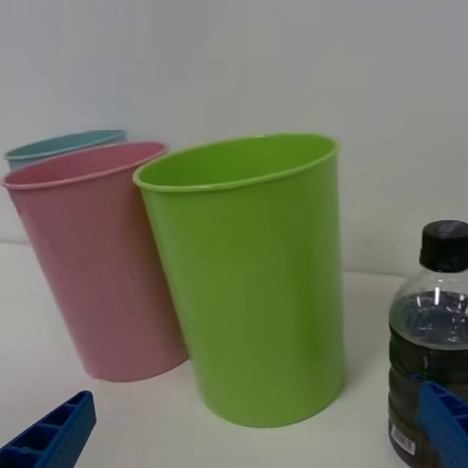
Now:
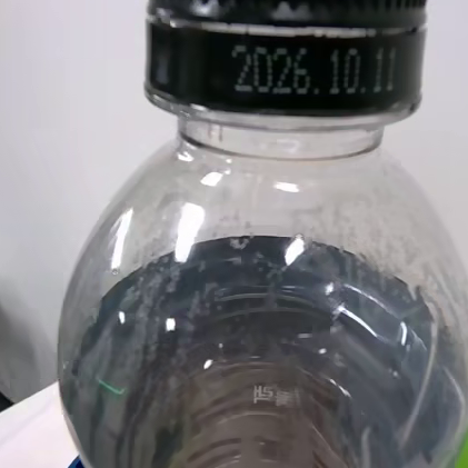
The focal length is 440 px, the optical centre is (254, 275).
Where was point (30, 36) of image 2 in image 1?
out of view
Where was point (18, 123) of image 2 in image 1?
out of view
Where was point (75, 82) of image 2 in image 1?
out of view
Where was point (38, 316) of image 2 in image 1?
out of view
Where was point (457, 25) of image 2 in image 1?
out of view
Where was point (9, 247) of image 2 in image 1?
out of view
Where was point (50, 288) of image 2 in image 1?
out of view
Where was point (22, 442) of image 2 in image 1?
out of view
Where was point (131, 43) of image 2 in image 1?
out of view
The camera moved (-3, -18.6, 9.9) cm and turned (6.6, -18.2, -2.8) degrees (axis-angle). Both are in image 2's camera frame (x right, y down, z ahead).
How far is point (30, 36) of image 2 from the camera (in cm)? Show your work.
Same point in image 1: out of view, so can't triangulate
Estimated depth: about 81.7 cm
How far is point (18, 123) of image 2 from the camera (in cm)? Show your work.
Same point in image 1: out of view, so can't triangulate
Estimated depth: about 99.7 cm
